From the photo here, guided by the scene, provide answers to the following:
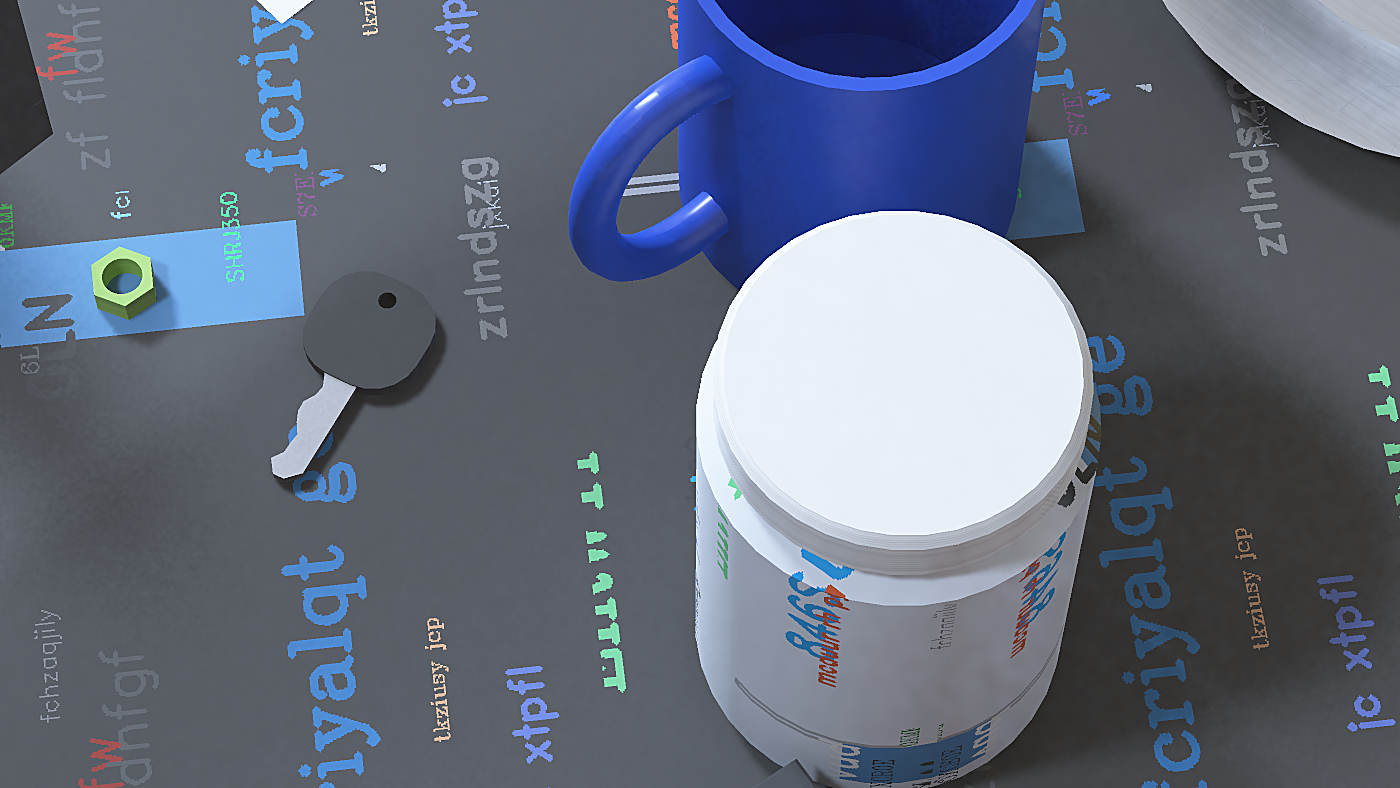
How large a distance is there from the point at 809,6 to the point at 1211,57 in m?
0.089

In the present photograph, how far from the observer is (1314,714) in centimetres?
86.0

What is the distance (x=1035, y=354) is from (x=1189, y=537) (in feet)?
0.424

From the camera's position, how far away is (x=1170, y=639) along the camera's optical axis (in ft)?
2.847

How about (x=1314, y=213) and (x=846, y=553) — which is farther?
(x=1314, y=213)

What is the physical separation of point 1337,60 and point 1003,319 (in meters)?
0.186

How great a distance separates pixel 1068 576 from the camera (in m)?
0.800

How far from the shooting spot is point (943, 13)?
909 millimetres

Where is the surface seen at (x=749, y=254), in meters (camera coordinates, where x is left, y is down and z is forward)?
(-0.011, -0.030, 0.887)

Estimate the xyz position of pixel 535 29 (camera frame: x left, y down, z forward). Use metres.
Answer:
(0.037, -0.082, 0.934)

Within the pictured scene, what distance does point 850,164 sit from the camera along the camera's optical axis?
0.838m

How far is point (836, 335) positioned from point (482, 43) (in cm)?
19.7

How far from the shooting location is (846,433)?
75.4 centimetres

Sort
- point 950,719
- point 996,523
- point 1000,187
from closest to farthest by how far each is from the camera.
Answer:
point 996,523 < point 950,719 < point 1000,187

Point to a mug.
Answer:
(816, 128)

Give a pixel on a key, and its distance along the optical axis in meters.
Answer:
(356,355), 0.894 meters

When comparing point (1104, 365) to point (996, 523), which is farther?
point (1104, 365)

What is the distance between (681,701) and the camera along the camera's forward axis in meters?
0.861

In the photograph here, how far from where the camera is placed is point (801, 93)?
81.7 cm
